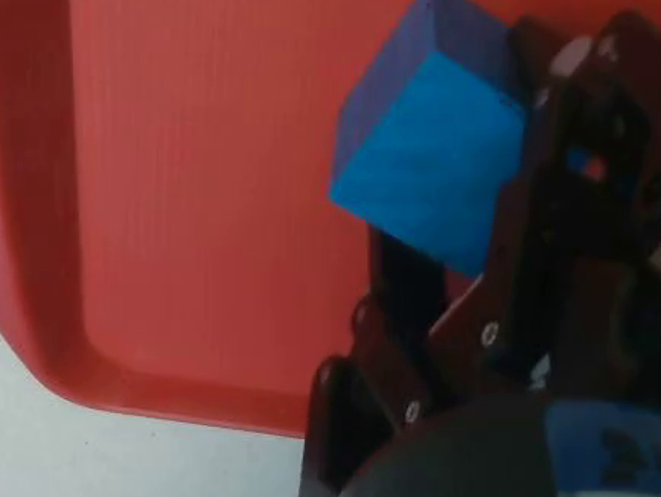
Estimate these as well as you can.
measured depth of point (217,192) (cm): 30.2
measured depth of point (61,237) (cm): 30.8
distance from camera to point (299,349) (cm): 34.0
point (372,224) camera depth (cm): 24.4
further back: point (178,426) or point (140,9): point (178,426)
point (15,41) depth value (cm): 25.7
